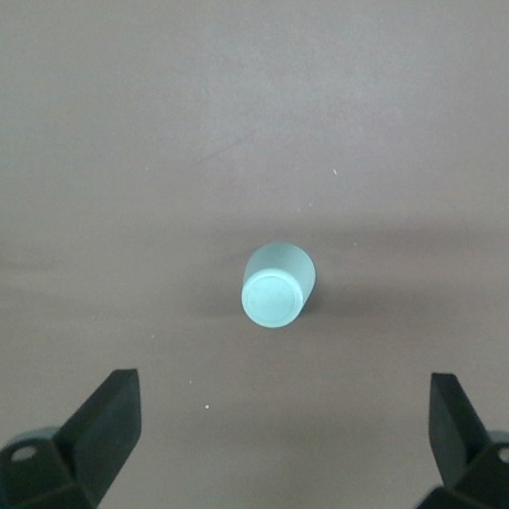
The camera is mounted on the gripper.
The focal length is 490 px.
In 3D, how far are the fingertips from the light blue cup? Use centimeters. 28.0 centimetres
